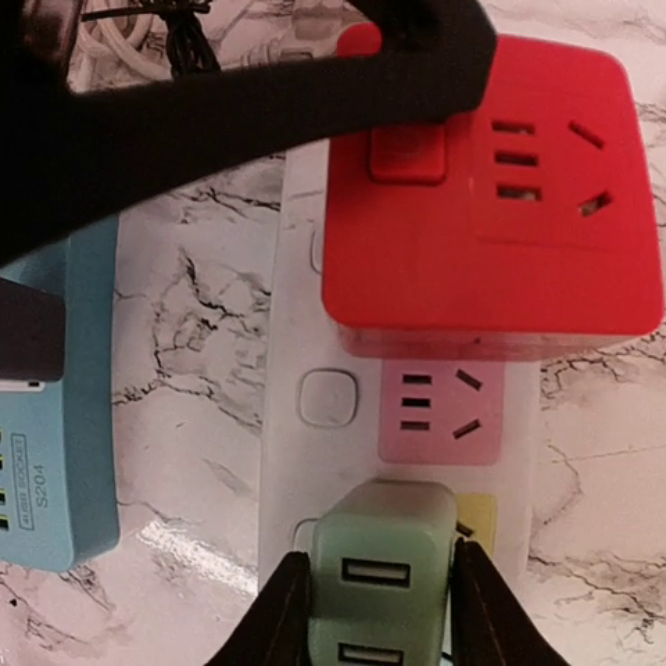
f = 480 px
Straight-line range from the fingertips to the white power strip: 2 inches.
